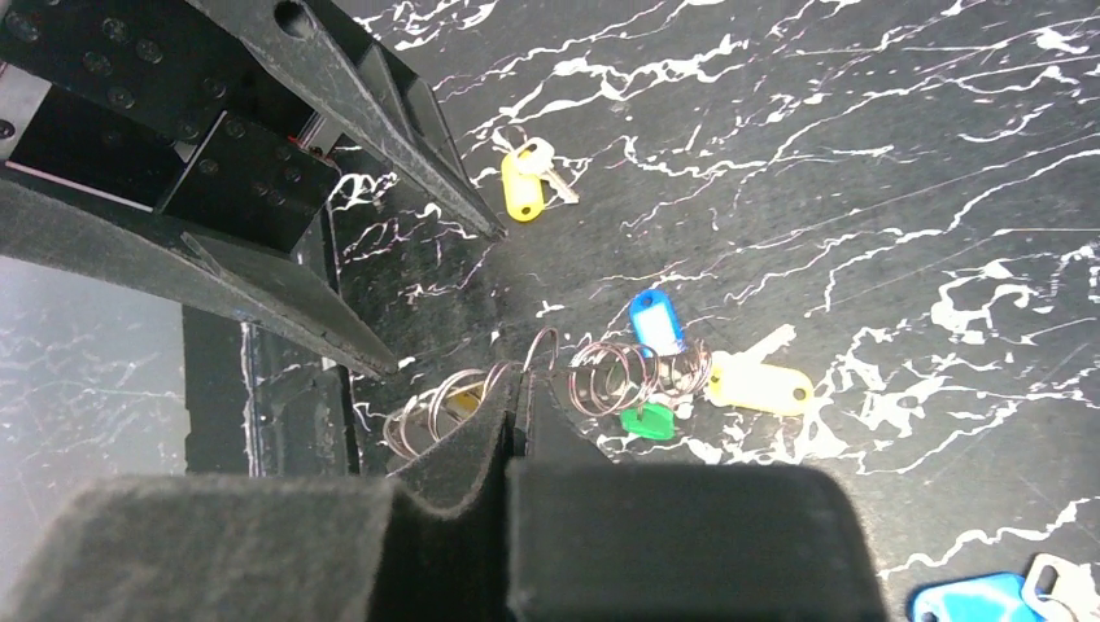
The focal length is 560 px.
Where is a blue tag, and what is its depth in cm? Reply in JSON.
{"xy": [654, 323], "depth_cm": 28.8}
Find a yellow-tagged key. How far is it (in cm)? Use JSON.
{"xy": [754, 385], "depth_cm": 27.5}
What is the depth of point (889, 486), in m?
0.247
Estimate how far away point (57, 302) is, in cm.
44.7
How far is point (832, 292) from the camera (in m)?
0.275
